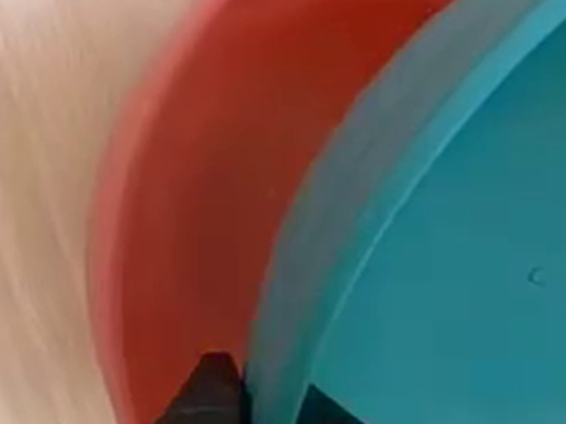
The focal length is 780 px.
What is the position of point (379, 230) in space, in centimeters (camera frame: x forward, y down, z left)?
(7.9, 0.2, -0.9)

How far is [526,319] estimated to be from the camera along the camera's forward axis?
14.5 centimetres

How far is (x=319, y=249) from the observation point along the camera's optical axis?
87mm

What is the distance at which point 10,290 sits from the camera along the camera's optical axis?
18.6cm

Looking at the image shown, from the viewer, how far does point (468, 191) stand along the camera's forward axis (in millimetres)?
126

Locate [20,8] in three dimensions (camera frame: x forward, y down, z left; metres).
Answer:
(0.181, -0.048, 0.063)

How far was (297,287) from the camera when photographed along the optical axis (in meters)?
0.09

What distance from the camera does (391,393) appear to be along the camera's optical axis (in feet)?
0.44

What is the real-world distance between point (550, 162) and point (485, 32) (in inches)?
2.05

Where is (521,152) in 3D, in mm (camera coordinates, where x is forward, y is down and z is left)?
(127, -9, -36)

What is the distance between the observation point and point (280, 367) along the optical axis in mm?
81

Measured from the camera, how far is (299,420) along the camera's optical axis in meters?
0.08

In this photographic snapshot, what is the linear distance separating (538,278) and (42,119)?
0.383 feet

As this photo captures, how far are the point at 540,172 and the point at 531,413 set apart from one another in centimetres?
4.8

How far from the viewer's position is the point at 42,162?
0.615 ft
